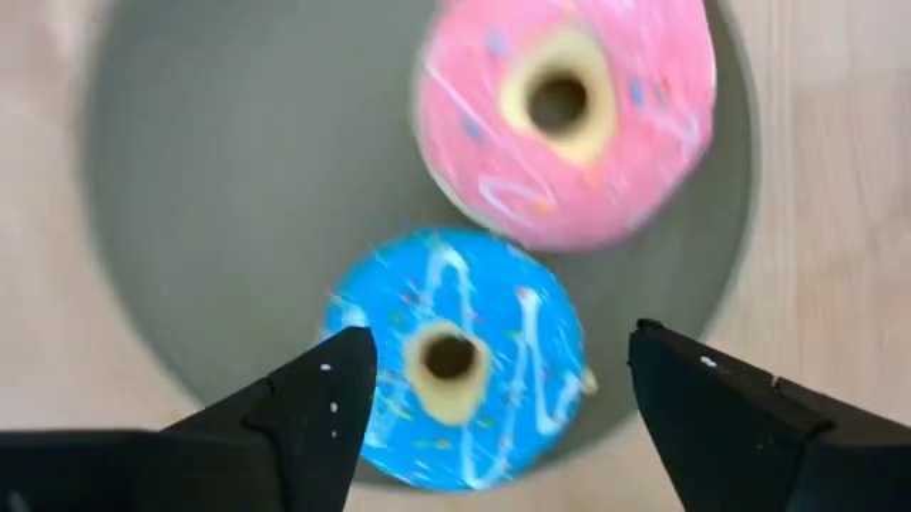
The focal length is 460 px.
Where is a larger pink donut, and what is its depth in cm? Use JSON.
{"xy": [571, 115], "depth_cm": 14.0}
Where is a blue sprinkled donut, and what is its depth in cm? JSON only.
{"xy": [456, 354], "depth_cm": 15.7}
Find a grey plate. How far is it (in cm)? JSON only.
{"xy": [214, 185], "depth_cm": 16.1}
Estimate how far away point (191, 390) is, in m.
0.169
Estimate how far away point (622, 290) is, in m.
0.165
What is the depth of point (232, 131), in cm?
15.8
